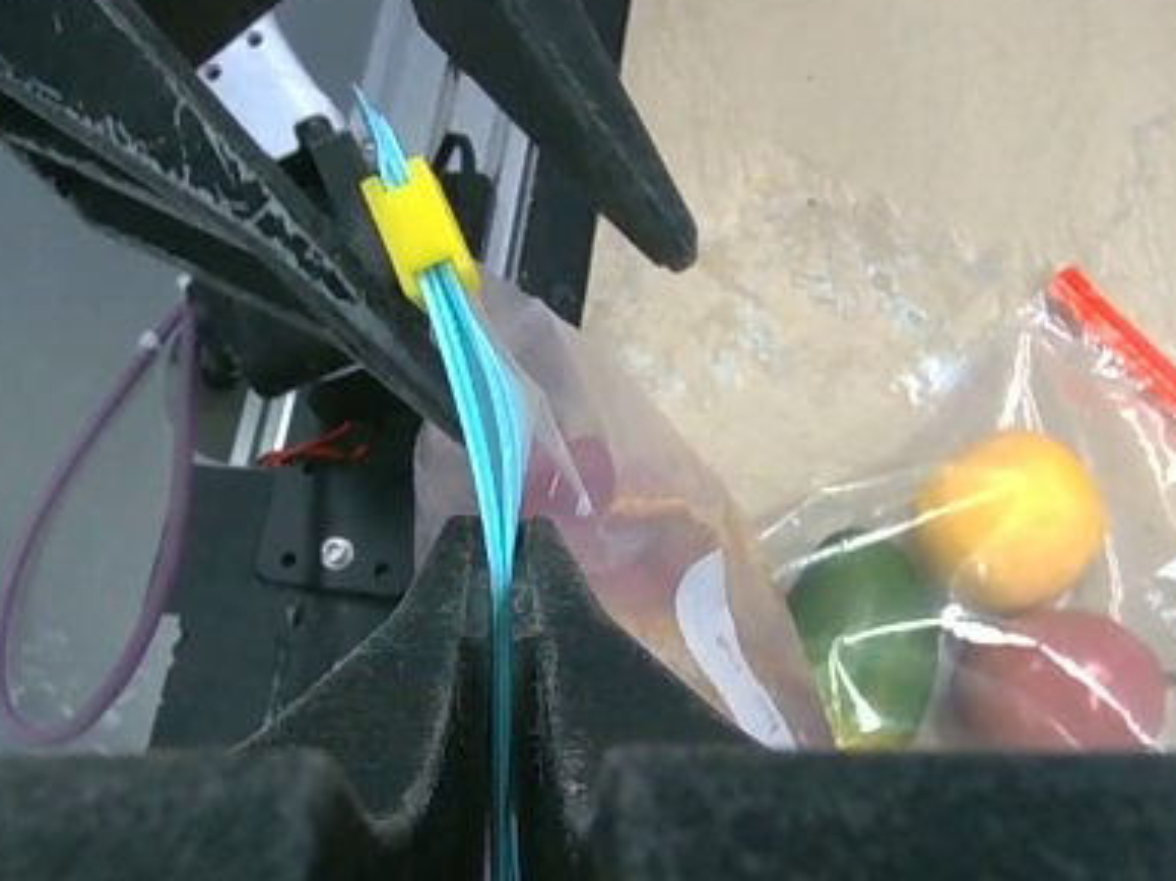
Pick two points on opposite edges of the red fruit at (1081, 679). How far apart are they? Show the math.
Actual size ~ 6.6 cm
Edges: (955, 679), (1168, 679)
Apparent size = 1168 - 955 = 213 px
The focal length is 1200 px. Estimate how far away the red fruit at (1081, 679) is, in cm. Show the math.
Depth = focal length * actual size / apparent size = 1200 * 6.6 / 213 = 37.2 cm
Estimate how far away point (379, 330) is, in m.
0.148
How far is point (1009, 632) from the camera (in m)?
0.393
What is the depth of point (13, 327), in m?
0.568
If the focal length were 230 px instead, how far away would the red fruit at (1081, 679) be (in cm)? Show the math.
Depth = focal length * actual size / apparent size = 230 * 6.6 / 213 = 7.1 cm
